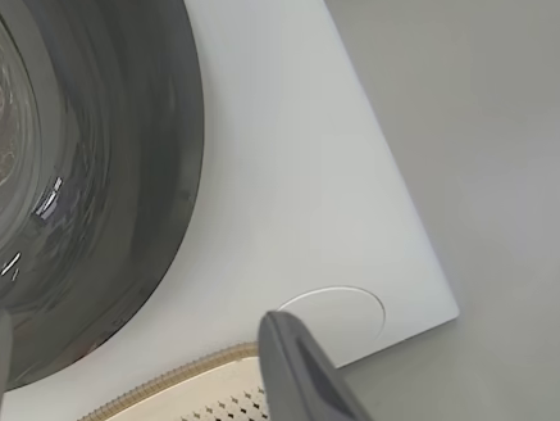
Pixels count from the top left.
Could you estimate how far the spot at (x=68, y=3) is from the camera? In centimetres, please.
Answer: Its depth is about 31.3 cm.
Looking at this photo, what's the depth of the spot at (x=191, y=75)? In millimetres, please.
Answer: Somewhere near 334 mm.
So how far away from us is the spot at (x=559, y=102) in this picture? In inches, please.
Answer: 29.5 in.
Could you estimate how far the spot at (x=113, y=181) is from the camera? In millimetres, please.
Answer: Somewhere near 372 mm.
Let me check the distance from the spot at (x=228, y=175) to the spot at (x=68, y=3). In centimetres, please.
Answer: The distance is about 16.4 cm.
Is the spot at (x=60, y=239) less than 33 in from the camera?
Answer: Yes
